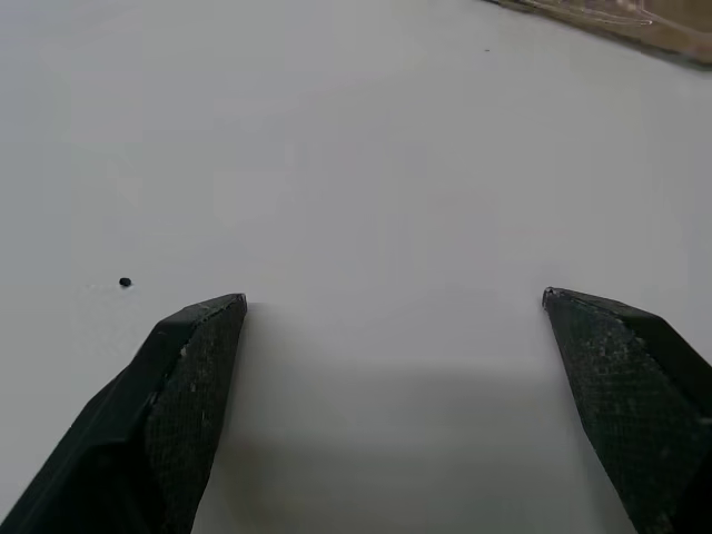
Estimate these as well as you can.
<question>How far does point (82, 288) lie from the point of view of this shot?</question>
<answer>Roughly 10.7 centimetres</answer>
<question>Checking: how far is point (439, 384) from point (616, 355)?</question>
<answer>Roughly 3.6 centimetres</answer>
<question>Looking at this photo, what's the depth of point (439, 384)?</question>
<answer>Roughly 9.7 centimetres</answer>
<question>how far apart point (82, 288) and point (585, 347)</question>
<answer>Roughly 11.4 centimetres</answer>
